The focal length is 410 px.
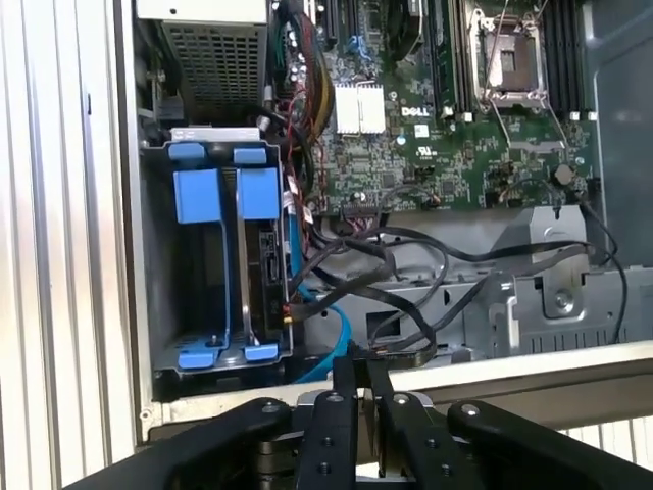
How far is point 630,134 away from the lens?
376 millimetres

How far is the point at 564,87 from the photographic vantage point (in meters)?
0.399

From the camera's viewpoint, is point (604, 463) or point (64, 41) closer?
point (604, 463)

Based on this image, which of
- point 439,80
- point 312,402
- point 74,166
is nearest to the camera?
point 312,402

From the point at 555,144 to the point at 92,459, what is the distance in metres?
0.483

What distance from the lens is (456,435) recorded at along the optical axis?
3.99 inches

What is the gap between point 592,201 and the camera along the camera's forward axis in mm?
404

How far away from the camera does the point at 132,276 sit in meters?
0.186

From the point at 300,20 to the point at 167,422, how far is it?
269mm

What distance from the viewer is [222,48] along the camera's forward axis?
0.222m

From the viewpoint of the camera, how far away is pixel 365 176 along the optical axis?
362mm

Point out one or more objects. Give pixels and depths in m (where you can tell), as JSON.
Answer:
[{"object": "perforated grey cage", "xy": [215, 52], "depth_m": 0.226}, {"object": "light blue cable", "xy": [344, 332]}]

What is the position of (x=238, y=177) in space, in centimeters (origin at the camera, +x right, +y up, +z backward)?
(-4.4, 3.7, -20.4)

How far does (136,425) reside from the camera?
0.598ft

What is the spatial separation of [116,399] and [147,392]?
182 mm

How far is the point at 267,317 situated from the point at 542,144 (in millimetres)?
305

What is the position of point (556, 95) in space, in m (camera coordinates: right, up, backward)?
(0.230, 0.154, -0.398)

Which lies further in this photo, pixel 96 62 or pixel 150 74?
pixel 96 62
